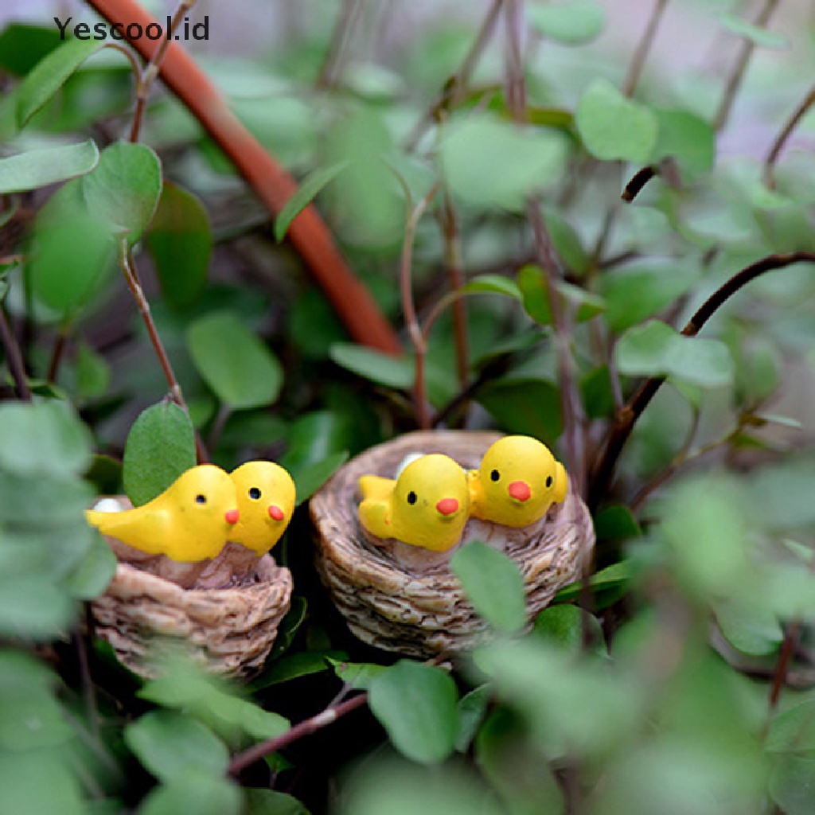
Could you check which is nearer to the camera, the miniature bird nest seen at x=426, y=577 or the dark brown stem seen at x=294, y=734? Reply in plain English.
Pretty sure it's the dark brown stem.

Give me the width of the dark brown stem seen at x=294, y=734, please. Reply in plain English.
I'd say 0.1 cm.

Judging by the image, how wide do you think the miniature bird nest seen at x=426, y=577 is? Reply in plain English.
I'd put it at 3.0 cm.

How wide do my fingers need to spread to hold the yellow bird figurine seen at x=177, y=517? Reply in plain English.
Somewhere near 0.8 cm.

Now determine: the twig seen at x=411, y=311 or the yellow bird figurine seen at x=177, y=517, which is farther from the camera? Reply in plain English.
That would be the twig.

